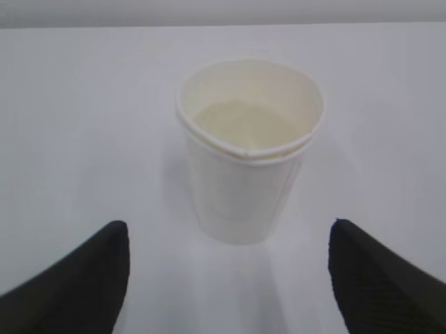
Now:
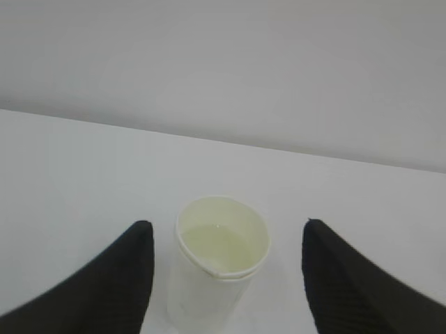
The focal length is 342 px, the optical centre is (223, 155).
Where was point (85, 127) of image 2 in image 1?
[76, 31]
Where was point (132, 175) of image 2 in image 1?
[137, 74]
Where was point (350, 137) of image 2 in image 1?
out of view
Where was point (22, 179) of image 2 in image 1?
[8, 95]
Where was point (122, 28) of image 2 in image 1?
out of view
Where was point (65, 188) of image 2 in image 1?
[59, 99]
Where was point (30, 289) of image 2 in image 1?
[26, 214]
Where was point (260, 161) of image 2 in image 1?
[295, 36]
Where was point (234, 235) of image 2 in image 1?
[269, 109]
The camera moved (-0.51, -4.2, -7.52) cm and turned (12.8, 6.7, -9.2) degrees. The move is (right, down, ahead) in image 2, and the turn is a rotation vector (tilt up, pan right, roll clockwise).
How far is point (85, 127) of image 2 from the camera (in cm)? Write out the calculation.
Same point in image 1: (76, 31)
Lens distortion: small
Without the rotation = (76, 31) rotated by (-12.8, -6.7, 9.2) degrees = (53, 83)
Disparity in y = 83 − 127 = -44 px
Pixels from centre = 83 − 155 = -72 px
Depth = (focal length × move down − pixels from centre × move ahead) ÷ disparity = (342 × (-4.2) − (-72) × (-7.52)) ÷ (-44) = (-1436.4 − 541.44) ÷ (-44) = -1977.84 ÷ (-44) = 45.0 cm
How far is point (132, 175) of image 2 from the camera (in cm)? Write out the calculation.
Same point in image 1: (137, 74)
Lens distortion: small
Without the rotation = (137, 74) rotated by (-12.8, -6.7, 9.2) degrees = (105, 134)
Disparity in y = 134 − 175 = -41 px
Pixels from centre = 134 − 155 = -21 px
Depth = (focal length × move down − pixels from centre × move ahead) ÷ disparity = (342 × (-4.2) − (-21) × (-7.52)) ÷ (-41) = (-1436.4 − 157.92) ÷ (-41) = -1594.32 ÷ (-41) = 38.9 cm
